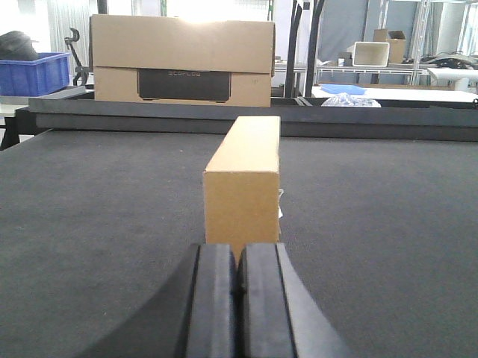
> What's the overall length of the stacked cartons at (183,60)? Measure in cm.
approx. 49.0 cm
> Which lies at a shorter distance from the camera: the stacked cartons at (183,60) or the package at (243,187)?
the package
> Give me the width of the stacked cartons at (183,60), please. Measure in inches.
approx. 8.4 in
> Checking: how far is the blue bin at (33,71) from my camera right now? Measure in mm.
approx. 1574 mm
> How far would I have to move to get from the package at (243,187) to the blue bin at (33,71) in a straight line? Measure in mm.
approx. 1625 mm
